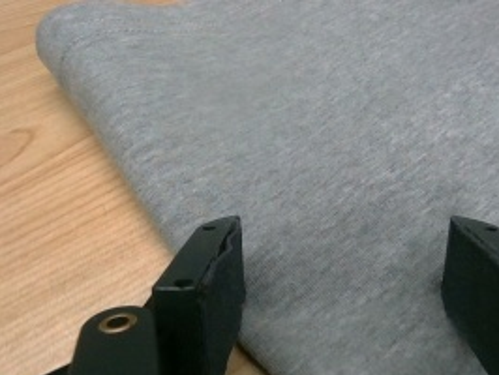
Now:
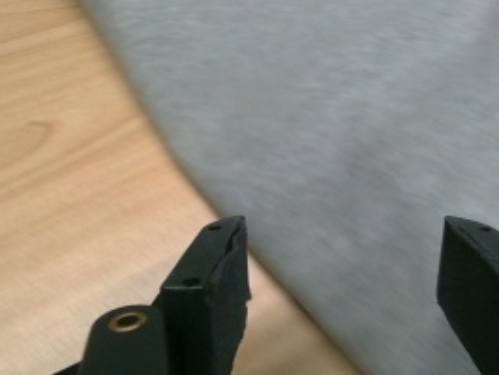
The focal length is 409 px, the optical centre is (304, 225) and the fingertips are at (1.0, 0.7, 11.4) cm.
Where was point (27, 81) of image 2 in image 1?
[13, 91]
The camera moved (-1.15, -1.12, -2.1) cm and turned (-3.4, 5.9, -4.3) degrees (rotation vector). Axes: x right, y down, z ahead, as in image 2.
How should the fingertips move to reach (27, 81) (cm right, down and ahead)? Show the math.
In image 1: (13, 91)
Lens distortion: small
Corrected for the turn = (13, 91) rotated by (3.4, -5.9, 4.3) degrees = (-51, 25)
Disparity in x = -51 - 27 = -78 px
Pixels from centre = -51 - 304 = -355 px
Depth = (focal length · move right - pixels from centre · move ahead) / disparity = (409 · (-1.15) - (-355) · (-2.1)) / (-78) = (-470.35 - 745.5) / (-78) = -1215.85 / (-78) = 15.6 cm
Right of the camera ≈ -10.7 cm
Down from the camera ≈ -5.6 cm
Offset = (right, down, depth) - fingertips = (-10.7, -5.6, 15.6) - (1.0, 0.7, 11.4) = (-11.7, -6.3, 4.2) cm
Between the fingers? no
